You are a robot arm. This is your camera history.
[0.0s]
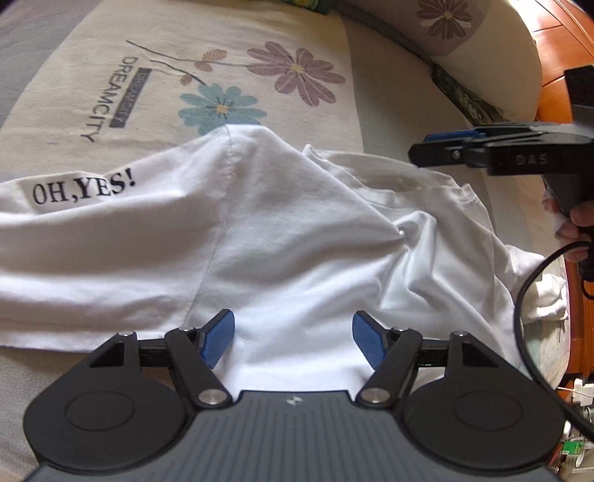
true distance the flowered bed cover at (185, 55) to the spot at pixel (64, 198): 17.8 cm
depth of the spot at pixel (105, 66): 17.1 cm
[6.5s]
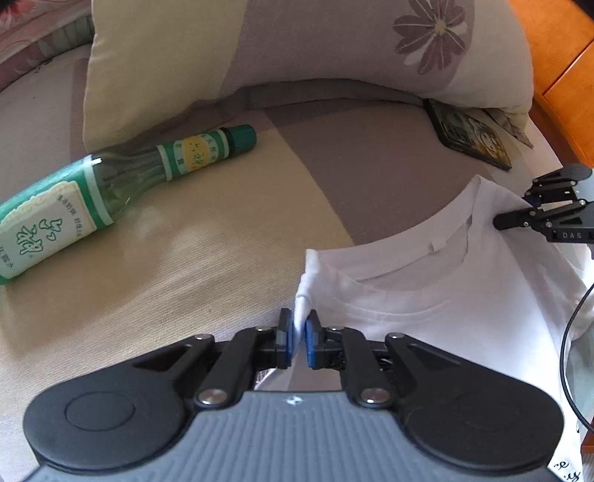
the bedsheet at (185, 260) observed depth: 16.1 cm
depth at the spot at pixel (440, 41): 18.0 cm
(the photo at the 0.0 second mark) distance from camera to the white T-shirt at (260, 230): 17.7 cm
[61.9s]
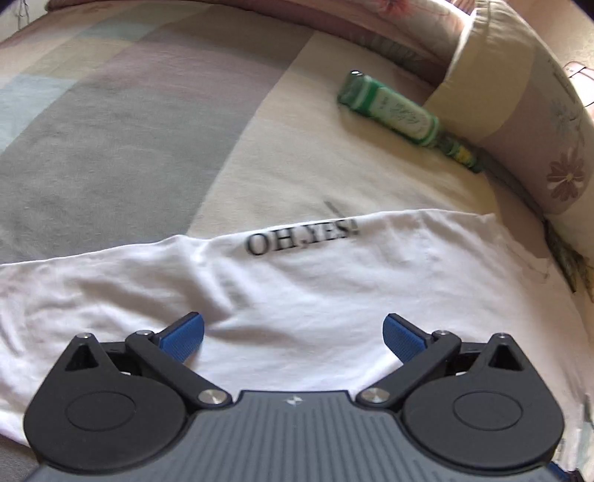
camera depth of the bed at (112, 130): 18.7 cm
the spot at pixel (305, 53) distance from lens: 35.7 cm
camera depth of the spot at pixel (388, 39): 42.8 cm
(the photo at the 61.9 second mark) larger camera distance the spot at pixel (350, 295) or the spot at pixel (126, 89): the spot at pixel (126, 89)
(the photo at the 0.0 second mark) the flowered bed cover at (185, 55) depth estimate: 20.8 cm
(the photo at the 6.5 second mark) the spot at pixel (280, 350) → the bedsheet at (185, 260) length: 9.1 cm
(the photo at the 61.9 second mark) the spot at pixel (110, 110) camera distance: 19.7 cm
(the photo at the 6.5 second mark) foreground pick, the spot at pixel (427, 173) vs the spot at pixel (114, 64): the spot at pixel (114, 64)
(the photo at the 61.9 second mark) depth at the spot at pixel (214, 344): 14.1 cm
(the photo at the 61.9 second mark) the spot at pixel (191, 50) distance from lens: 28.1 cm
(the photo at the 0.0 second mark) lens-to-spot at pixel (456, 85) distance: 39.4 cm
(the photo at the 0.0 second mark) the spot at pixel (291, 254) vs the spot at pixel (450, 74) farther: the spot at pixel (450, 74)
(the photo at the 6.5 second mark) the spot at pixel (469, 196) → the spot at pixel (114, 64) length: 31.9 cm
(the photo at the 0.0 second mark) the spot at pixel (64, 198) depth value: 13.8 cm
